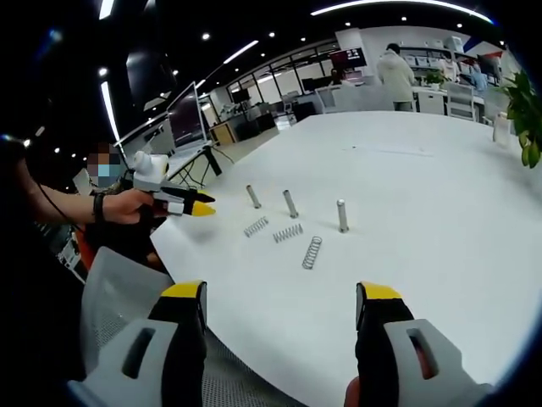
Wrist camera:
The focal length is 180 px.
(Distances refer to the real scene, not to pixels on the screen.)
| distance from pixel column 241, row 64 to pixel column 165, row 137 | 347 centimetres. |
| depth reading for pixel column 165, row 107 | 437 centimetres. |
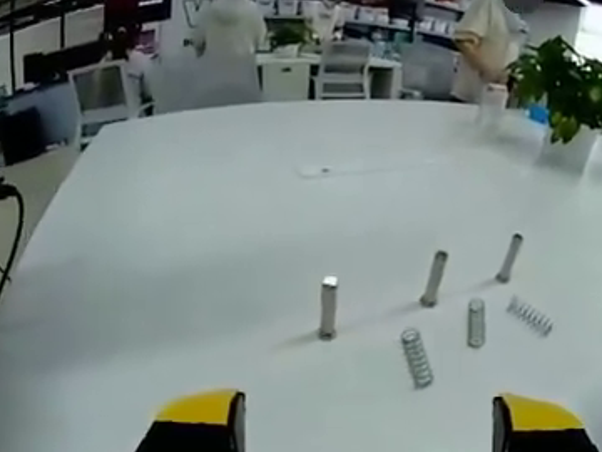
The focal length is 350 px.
| distance from pixel column 285, row 317 to pixel column 346, row 64 | 302 centimetres. |
| depth reading for pixel column 562, row 76 | 61 centimetres. |
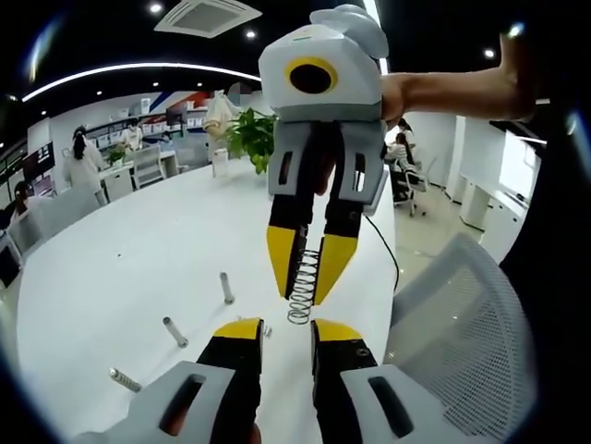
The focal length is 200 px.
| distance from pixel column 447, row 215 to pixel column 360, row 174 | 396 centimetres. |
| depth reading for pixel column 447, row 215 | 282 centimetres. |
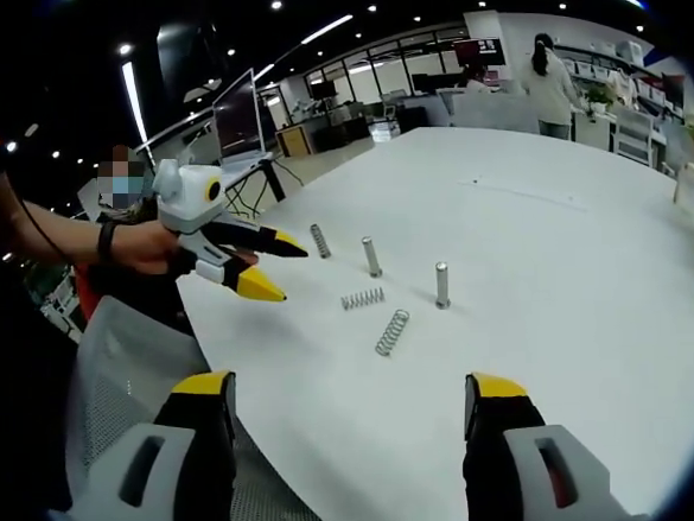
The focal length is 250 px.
| distance from pixel column 409, row 393 to pixel column 190, row 303 | 44 centimetres. |
| depth reading for pixel column 554, row 310 | 20 centimetres. |
